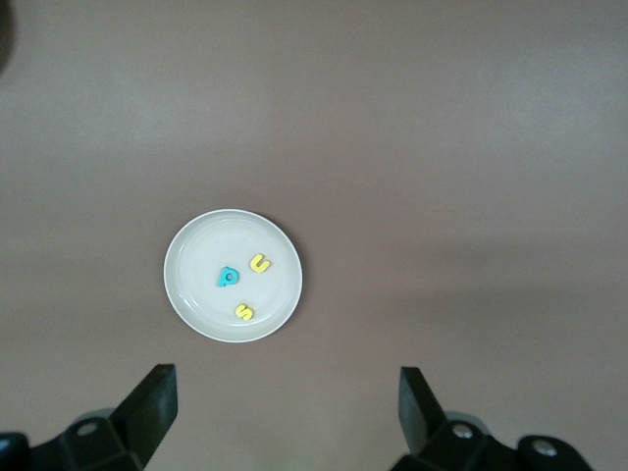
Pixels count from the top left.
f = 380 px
* **the spot at (339, 260) observed depth (inches):** 22.0
* **the spot at (286, 240) distance from lens (inches):** 21.1
* **nearer to lens (the spot at (197, 364) / the spot at (136, 389)):** spot at (136, 389)
* **the spot at (337, 96) range from camera (inches):** 20.3
* **the spot at (434, 221) depth value (inches):** 21.5
* **distance from camera to the spot at (284, 206) (inches):** 21.5
